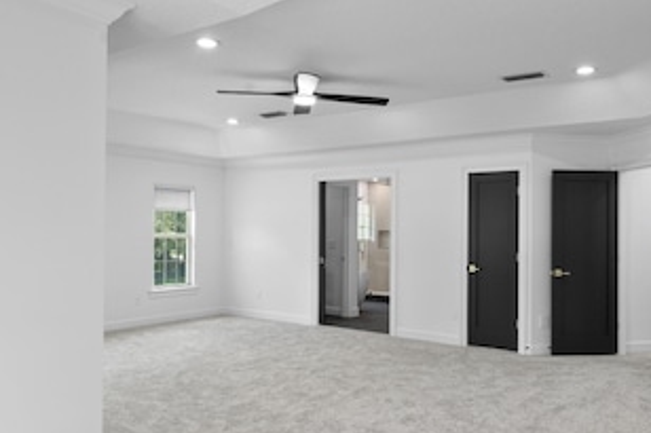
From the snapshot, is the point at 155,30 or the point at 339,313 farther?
the point at 339,313

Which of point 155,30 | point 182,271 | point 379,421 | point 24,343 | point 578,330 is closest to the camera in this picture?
point 24,343

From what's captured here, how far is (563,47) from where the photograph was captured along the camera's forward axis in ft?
13.8

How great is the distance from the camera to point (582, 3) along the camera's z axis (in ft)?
10.8

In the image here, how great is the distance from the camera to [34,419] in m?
2.71

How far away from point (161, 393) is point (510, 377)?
123 inches

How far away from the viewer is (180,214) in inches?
346

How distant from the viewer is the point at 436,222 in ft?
23.4

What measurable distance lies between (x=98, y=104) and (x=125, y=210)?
527 cm

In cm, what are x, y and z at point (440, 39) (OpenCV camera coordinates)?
(85, -130, 409)

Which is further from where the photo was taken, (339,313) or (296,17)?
(339,313)

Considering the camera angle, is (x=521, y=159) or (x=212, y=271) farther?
(x=212, y=271)

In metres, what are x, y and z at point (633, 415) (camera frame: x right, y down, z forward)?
(2.34, 1.50, 4.22)

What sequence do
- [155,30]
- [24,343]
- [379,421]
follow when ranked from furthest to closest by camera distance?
[379,421]
[155,30]
[24,343]

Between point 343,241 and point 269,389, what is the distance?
15.1 feet

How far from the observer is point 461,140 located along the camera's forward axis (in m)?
6.64

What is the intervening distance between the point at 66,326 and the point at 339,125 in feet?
16.2

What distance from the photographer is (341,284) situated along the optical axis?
30.9 ft

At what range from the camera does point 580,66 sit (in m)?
4.71

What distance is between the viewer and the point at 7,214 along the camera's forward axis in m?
2.61

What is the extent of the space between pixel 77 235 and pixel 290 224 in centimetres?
572

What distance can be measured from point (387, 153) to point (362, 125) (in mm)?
620

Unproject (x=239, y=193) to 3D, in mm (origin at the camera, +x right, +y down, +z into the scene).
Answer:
(-1294, -379, 9127)
